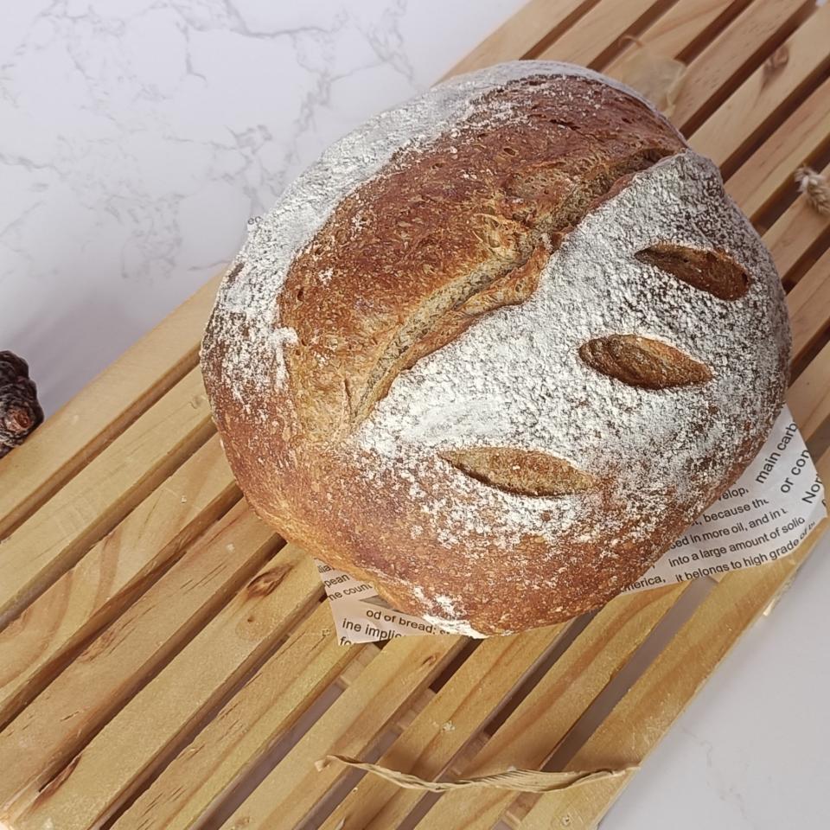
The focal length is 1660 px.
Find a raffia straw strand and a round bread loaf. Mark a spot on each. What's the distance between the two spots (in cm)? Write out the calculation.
Raffia straw strand: pixel (486, 781), depth ~ 58.2 cm
Round bread loaf: pixel (496, 347), depth ~ 54.4 cm
Offset in the image plane ~ 15.1 cm
Depth offset = 58.2 - 54.4 = 3.8 cm
Straight-line distance = sqrt(offset in the image plane**2 + depth offset**2) = sqrt(15.1**2 + 3.8**2) = 15.6 cm
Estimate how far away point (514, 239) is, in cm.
55.8
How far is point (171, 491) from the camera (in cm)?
64.6
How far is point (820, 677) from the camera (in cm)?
64.5
